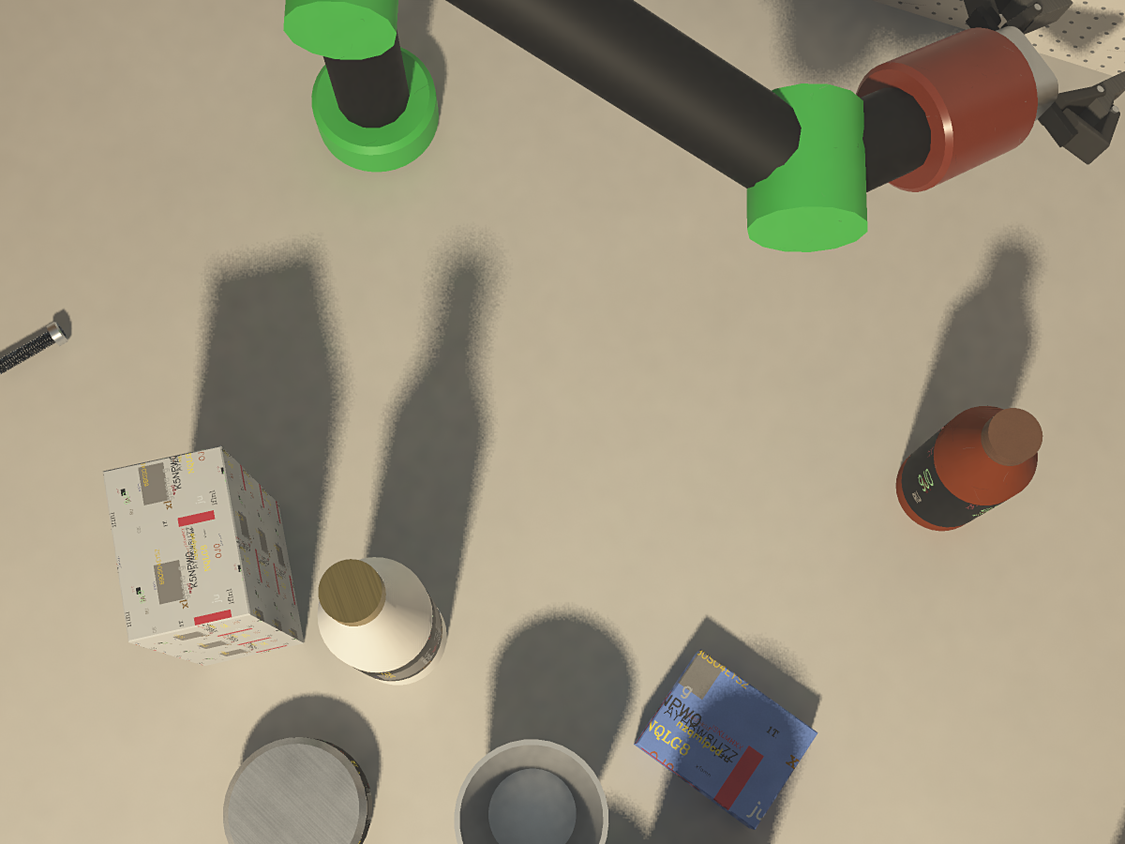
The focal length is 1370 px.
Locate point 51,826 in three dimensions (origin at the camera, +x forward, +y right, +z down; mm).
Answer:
(835, -312, 247)

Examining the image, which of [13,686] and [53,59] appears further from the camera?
[53,59]

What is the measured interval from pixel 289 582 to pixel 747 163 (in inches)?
15.15

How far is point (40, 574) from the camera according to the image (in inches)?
34.35

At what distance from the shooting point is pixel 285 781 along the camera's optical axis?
31.88 inches

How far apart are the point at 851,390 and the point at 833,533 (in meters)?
0.097

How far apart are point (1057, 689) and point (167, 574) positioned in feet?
1.798

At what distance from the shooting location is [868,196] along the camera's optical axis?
37.23 inches

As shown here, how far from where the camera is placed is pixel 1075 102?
0.801 metres

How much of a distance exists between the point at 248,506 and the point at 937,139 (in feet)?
1.415

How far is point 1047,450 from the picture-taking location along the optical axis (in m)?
0.903

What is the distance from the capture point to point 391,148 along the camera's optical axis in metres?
0.913

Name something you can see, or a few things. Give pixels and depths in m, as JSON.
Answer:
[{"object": "bottle", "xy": [969, 467], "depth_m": 0.777}, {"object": "bolt", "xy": [34, 347], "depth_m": 0.898}]

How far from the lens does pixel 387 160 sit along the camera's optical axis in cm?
92.5

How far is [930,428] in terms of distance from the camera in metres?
0.905

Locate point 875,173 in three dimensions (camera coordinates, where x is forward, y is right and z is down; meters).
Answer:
(0.734, 0.168, -0.133)

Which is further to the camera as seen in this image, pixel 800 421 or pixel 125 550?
pixel 800 421

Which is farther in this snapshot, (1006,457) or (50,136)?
(50,136)
